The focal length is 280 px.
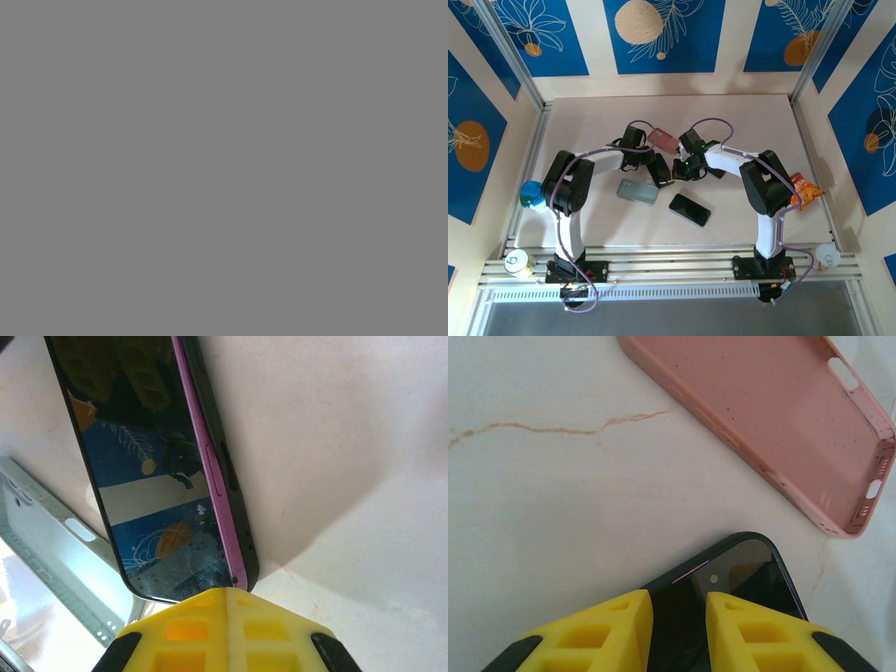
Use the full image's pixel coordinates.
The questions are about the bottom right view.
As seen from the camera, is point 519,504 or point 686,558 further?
point 686,558

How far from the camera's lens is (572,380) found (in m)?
0.097

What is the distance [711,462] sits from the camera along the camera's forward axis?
4.59 inches

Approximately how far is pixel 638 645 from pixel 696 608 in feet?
0.105

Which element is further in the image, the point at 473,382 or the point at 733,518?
the point at 733,518

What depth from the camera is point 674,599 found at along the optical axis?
0.099 meters

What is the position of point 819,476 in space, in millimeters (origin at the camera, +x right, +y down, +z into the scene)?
(74, -14, 137)

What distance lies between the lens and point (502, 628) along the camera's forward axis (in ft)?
0.280

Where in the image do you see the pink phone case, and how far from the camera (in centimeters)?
[777, 413], 12.9 centimeters

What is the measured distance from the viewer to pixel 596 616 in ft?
0.238

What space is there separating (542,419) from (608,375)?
3.0cm

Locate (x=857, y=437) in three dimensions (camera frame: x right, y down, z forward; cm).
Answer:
(10.2, -3.7, 15.0)

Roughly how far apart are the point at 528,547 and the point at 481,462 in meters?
0.030

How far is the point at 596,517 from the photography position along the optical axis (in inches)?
3.85

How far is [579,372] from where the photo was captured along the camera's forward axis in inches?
3.86

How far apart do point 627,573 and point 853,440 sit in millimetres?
139

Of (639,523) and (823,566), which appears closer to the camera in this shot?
(639,523)

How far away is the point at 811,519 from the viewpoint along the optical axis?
133 mm
